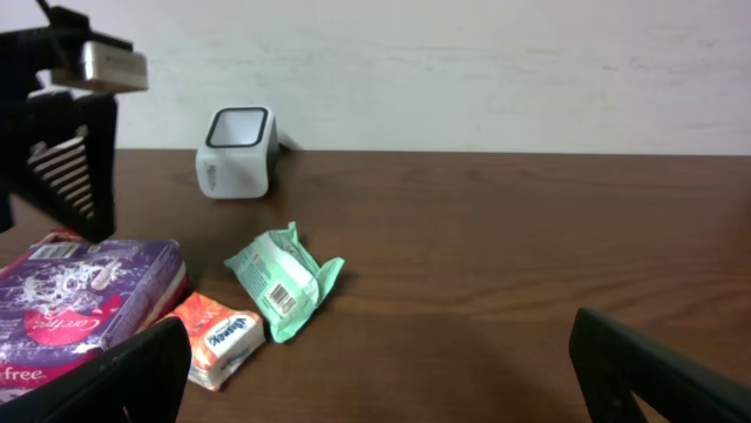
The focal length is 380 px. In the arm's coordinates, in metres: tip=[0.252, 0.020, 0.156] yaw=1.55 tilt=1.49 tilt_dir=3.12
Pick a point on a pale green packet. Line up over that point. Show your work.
Pale green packet: at (288, 286)
Spot straight below the gripper: below the image
Offset right in the image ≈ -0.073 m
Offset up in the image ≈ 0.170 m
Image right, in the arm's axes = (cos(yaw), sin(yaw)) = (cos(1.55), sin(1.55)) = (0.021, 1.000)
Image up, in the arm's axes = (-sin(yaw), cos(yaw)) = (-1.000, 0.021)
Move = offset right × image right + offset up × image up = -0.073 × (0.021, 1.000) + 0.170 × (-1.000, 0.021) = (-0.172, -0.069) m
New position = tip + move = (0.252, 0.020) + (-0.172, -0.069) = (0.080, -0.049) m
Length of the move = √((-0.172)² + (-0.069)²) = 0.185 m
Lined up before the move (within 0.02 m)? 0.185 ≥ 0.02, so no
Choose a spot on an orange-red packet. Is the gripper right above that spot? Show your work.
Orange-red packet: at (225, 330)
Spot straight below the gripper: below the image
Offset right in the image ≈ -0.107 m
Offset up in the image ≈ 0.122 m
Image right, in the arm's axes = (cos(yaw), sin(yaw)) = (cos(1.55), sin(1.55)) = (0.021, 1.000)
Image up, in the arm's axes = (-sin(yaw), cos(yaw)) = (-1.000, 0.021)
Move = offset right × image right + offset up × image up = -0.107 × (0.021, 1.000) + 0.122 × (-1.000, 0.021) = (-0.124, -0.104) m
New position = tip + move = (0.252, 0.020) + (-0.124, -0.104) = (0.128, -0.084) m
Length of the move = √((-0.124)² + (-0.104)²) = 0.162 m
Lined up (within 0.02 m)? 0.162 ≥ 0.02, so no
